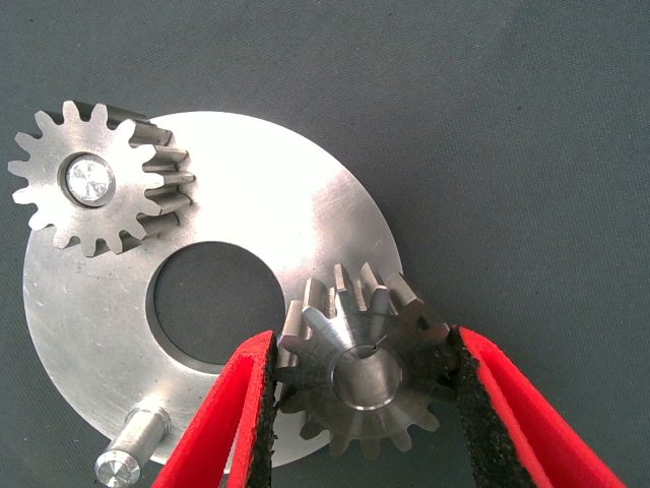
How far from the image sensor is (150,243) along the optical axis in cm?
13.3

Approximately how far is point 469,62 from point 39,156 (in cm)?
13.3

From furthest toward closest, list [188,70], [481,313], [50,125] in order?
1. [481,313]
2. [188,70]
3. [50,125]

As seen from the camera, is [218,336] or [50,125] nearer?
[50,125]

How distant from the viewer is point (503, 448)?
6.7cm

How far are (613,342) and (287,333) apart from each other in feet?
0.46

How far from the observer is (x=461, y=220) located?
0.14 metres

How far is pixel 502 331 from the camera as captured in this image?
0.500 ft

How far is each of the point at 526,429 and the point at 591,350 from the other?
10.8 cm

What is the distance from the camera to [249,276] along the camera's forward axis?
144 mm

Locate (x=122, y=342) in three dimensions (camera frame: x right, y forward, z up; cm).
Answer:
(-7.4, 14.1, -3.3)

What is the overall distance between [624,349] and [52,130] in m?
0.21

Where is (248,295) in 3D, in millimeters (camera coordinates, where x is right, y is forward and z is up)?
(-29, 145, -16)

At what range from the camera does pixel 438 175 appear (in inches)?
5.45

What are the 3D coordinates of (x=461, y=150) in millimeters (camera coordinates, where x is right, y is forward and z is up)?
(47, 137, 35)

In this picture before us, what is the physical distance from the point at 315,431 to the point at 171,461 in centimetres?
3.8

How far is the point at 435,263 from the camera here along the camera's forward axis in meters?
0.14

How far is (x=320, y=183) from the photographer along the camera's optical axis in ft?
0.43

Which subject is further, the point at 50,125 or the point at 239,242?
the point at 239,242

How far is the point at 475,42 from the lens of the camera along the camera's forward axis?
0.13 metres

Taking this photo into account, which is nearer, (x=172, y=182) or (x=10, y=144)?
(x=172, y=182)

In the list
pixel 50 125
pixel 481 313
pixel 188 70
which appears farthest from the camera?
pixel 481 313
